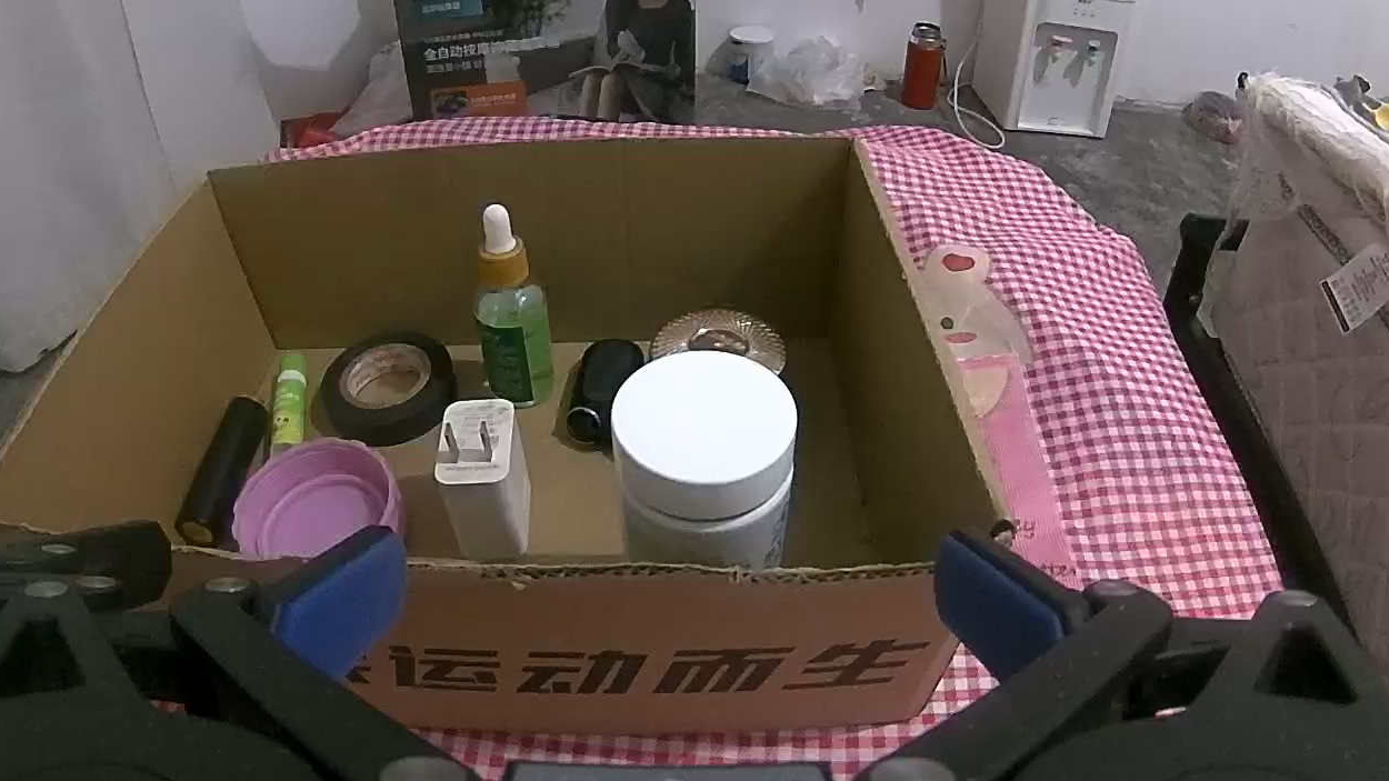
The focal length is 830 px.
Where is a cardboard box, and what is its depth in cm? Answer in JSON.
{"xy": [312, 256], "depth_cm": 38.2}
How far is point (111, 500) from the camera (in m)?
0.268
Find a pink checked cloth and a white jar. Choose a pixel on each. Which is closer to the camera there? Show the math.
Pink checked cloth: at (1152, 502), depth ≈ 32.3 cm
White jar: at (701, 427), depth ≈ 22.1 cm
Depths: 22.1 < 32.3
Closer to the camera: white jar
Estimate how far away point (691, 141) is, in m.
0.351
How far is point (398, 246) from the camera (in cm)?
38.1
